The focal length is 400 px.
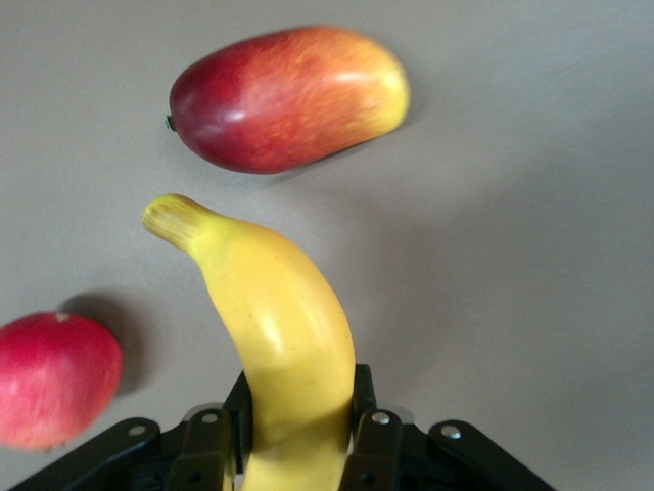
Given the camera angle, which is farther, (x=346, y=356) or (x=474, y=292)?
(x=474, y=292)

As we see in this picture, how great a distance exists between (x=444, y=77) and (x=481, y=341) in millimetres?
162

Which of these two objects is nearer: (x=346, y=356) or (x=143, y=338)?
(x=346, y=356)

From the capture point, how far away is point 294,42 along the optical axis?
0.182 meters

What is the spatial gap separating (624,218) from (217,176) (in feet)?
0.807

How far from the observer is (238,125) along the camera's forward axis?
0.608ft

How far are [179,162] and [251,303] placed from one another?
0.155 m

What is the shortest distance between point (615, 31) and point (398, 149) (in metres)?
0.130

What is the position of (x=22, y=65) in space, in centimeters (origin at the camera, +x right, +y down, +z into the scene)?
(-19.0, -11.4, 24.3)

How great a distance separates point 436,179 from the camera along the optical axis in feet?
0.773

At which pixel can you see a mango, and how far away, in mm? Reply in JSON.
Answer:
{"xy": [287, 98], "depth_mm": 181}

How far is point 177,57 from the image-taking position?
0.770ft

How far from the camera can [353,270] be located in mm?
251

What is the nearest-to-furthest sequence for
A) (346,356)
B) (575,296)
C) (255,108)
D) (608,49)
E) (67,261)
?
(346,356) → (255,108) → (608,49) → (575,296) → (67,261)

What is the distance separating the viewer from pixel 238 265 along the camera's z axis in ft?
0.428

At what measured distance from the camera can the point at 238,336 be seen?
13.3cm

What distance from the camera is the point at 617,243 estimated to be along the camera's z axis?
0.234 metres

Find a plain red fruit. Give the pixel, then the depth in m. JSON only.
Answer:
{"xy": [51, 378], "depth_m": 0.215}

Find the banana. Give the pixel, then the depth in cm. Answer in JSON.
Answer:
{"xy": [277, 327], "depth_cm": 12.6}

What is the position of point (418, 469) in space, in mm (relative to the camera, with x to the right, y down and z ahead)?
(24, 59, 106)
